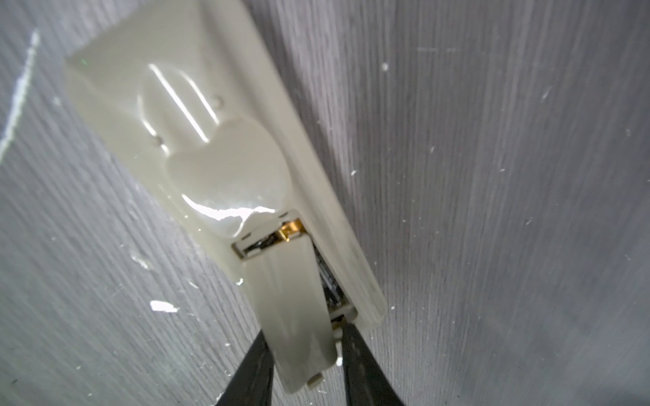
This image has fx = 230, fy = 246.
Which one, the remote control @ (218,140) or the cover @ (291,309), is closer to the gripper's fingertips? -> The cover.
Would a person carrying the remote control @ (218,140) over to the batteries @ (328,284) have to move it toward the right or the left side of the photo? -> Right.
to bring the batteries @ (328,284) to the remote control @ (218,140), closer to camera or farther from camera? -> Closer.
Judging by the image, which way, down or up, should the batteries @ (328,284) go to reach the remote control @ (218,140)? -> Up.
